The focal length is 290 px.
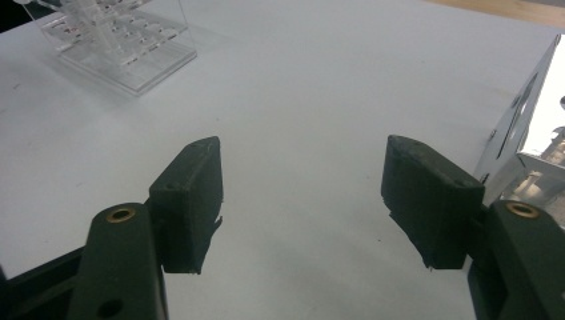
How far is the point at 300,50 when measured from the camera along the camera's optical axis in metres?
0.301

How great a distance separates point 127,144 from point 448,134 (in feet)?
0.820

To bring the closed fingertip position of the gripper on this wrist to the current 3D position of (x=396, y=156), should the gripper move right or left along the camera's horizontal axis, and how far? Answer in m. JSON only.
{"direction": "right", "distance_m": 0.027}

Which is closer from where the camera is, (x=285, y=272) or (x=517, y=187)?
(x=517, y=187)

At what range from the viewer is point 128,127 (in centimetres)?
24.7

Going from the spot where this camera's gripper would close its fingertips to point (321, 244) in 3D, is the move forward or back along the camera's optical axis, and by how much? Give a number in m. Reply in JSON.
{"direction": "forward", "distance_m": 0.056}

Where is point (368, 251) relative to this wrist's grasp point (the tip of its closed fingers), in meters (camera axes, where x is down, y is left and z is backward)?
(0.045, -0.040, -0.052)

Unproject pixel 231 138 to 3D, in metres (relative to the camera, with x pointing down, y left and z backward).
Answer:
(-0.017, 0.040, -0.229)

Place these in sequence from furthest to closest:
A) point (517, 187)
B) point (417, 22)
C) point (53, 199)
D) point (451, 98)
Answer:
1. point (417, 22)
2. point (451, 98)
3. point (53, 199)
4. point (517, 187)

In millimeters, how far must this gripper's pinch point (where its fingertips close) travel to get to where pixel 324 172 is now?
91

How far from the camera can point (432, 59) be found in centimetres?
27.2

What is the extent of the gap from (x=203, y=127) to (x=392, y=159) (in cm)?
18.0

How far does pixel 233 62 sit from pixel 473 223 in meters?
0.272

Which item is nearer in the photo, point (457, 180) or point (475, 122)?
point (457, 180)

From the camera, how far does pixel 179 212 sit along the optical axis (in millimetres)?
70

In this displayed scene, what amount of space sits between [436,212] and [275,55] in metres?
0.259

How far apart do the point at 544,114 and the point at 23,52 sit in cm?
49.0

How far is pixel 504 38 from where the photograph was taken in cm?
28.5

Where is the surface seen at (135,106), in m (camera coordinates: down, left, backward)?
(-0.049, 0.135, -0.265)

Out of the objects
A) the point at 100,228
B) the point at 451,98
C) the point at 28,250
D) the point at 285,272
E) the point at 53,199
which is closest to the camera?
the point at 100,228

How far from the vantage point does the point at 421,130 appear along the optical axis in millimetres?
218

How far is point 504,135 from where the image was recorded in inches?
6.15

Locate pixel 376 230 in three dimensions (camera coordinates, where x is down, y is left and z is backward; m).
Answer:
(0.042, -0.056, -0.172)

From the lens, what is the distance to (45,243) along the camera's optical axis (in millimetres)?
183

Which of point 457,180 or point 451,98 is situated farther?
point 451,98

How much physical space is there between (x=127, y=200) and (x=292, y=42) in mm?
226

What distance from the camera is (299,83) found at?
26.6 cm
